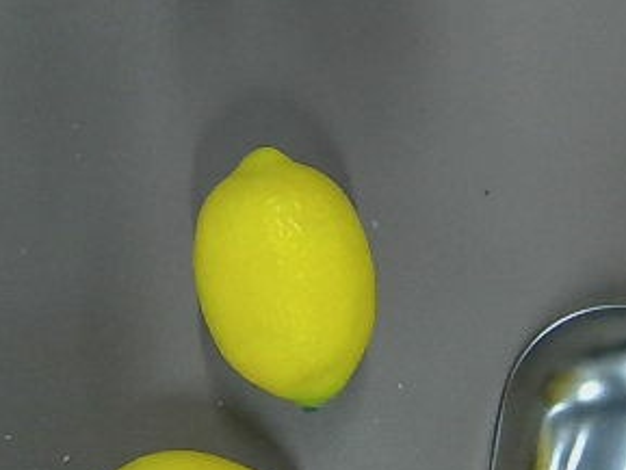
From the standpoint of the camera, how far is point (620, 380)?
0.39 m

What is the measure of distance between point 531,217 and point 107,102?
174mm

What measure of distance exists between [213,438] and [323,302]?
0.295ft

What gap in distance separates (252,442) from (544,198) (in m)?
0.15

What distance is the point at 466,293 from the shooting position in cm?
40.5

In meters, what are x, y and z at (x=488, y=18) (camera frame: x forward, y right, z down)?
(0.406, 0.070, -0.087)

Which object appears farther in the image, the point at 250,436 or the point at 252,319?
the point at 250,436

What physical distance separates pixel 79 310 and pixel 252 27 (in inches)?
5.24

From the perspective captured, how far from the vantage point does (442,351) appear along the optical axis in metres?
0.40

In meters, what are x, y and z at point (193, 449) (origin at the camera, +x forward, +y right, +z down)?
(0.396, -0.047, 0.084)

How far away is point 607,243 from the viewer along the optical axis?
0.41 meters

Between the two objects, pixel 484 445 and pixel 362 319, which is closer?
pixel 362 319

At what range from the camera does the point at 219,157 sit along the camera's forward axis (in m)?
0.40

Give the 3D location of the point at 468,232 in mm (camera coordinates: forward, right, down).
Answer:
(405, 61, -1)

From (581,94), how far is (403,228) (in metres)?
0.09

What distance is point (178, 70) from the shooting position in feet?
1.30

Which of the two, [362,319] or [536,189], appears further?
[536,189]

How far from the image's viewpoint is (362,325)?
355 millimetres

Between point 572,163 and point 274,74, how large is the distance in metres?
0.12

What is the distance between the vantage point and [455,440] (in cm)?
40.4

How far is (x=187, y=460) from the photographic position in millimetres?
361
